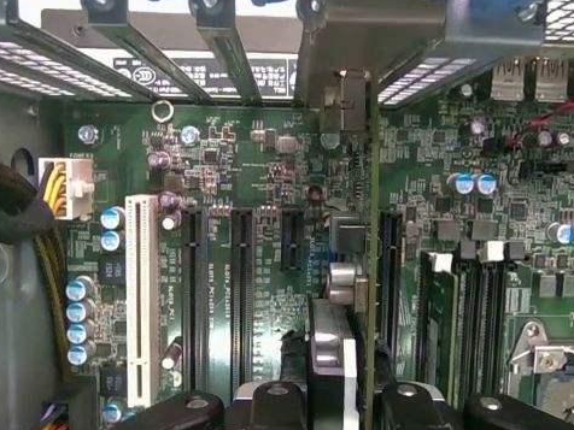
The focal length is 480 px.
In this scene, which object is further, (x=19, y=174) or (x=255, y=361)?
(x=255, y=361)

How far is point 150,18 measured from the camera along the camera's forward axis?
93 millimetres

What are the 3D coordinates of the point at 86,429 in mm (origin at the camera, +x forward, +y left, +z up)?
(194, 81, -86)

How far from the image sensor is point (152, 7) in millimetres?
89

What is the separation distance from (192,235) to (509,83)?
0.459 feet

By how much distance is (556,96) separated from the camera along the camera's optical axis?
0.181 meters

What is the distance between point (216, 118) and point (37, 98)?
2.63 inches

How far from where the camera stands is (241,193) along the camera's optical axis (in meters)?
0.200

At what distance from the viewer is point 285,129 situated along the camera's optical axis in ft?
0.650

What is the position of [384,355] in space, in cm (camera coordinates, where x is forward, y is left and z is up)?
(13.6, -2.8, -4.0)

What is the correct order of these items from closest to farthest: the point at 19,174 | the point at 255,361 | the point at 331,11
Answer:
the point at 331,11 → the point at 19,174 → the point at 255,361

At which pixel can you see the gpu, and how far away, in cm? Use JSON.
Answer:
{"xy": [339, 363], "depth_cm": 11.9}

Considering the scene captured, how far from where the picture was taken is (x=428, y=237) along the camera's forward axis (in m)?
0.203

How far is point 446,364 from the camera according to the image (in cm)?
18.5

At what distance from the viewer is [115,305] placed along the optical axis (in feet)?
0.671

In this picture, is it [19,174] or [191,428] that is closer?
[191,428]

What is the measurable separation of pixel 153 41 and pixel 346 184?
0.107 meters

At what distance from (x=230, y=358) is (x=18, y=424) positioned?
82 mm
